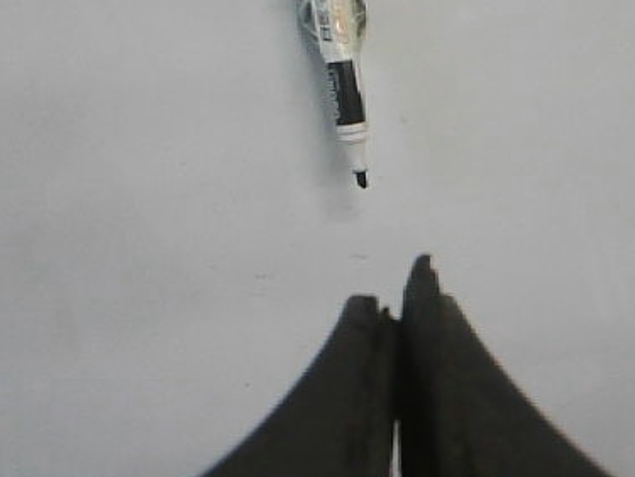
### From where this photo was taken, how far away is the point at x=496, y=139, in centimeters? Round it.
Roughly 39 cm.

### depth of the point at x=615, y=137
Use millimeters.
Roughly 394 mm.

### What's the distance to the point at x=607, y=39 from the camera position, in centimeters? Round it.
Roughly 38 cm.

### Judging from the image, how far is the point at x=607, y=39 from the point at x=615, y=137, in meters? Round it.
Roughly 0.05 m.

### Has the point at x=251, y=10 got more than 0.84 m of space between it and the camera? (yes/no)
No.

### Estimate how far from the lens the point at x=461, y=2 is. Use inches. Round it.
Roughly 15 in.

